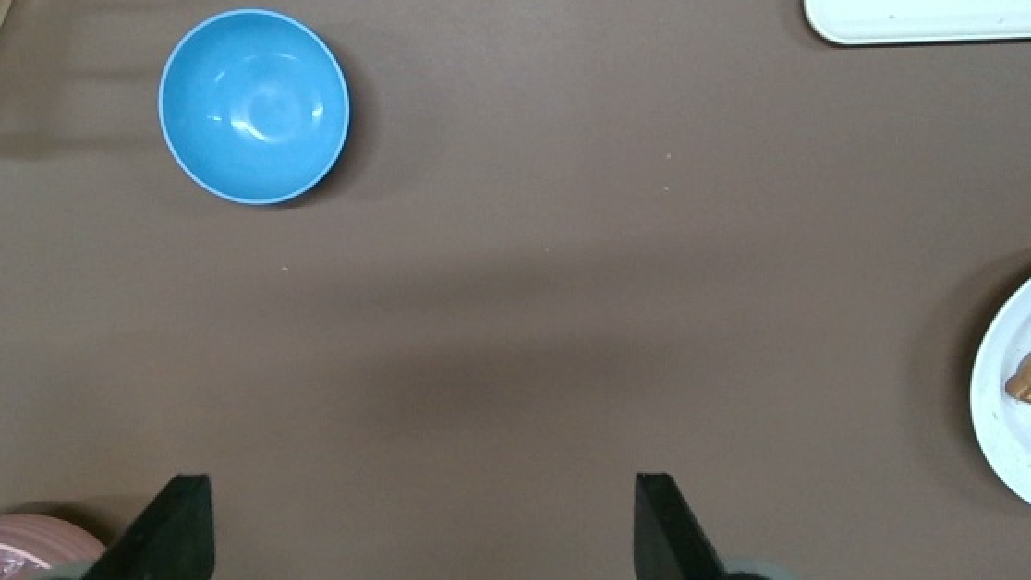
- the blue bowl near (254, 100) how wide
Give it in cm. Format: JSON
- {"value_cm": 13.1}
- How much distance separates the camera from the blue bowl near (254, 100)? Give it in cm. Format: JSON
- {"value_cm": 53.4}
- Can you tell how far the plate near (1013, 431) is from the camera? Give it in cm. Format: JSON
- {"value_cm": 54.8}
